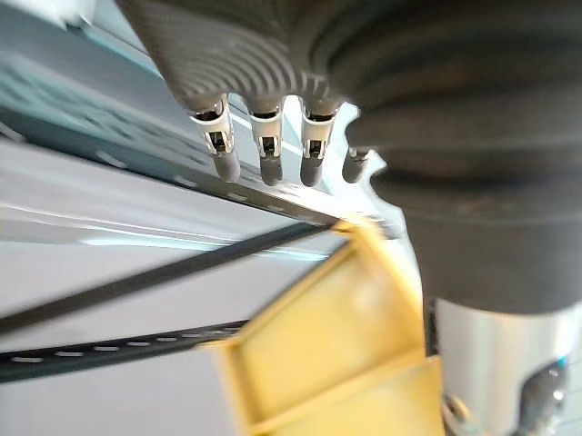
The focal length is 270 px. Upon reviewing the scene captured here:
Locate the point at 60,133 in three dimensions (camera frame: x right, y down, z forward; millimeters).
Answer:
(-102, -40, 117)

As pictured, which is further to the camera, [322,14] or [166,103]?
[166,103]

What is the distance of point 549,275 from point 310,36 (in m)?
0.07

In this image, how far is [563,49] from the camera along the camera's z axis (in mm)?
43

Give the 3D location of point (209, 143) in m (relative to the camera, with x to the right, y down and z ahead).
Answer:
(-0.043, -0.040, 0.132)

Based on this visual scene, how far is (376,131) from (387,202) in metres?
0.02

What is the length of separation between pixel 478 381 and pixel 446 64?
0.07 meters

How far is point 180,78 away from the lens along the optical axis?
0.09 m

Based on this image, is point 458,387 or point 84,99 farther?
point 84,99

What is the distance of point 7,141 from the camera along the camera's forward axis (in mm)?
121

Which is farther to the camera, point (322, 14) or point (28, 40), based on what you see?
point (28, 40)

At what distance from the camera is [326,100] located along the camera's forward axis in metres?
0.10

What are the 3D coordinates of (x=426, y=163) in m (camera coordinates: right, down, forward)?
(0.030, -0.015, 0.064)

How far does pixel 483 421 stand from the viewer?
7.3 cm

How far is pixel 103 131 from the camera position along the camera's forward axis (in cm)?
12.7

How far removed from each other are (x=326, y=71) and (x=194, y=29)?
0.04 meters

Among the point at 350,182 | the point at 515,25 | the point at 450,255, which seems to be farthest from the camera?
the point at 350,182

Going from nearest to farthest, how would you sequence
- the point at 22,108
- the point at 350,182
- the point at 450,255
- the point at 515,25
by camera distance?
the point at 515,25 → the point at 450,255 → the point at 22,108 → the point at 350,182

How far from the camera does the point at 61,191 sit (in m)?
0.23

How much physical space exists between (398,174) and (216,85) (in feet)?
0.22

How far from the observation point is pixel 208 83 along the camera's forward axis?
0.09 metres

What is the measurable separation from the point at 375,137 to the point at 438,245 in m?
0.03

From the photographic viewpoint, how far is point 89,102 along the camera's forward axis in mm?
122
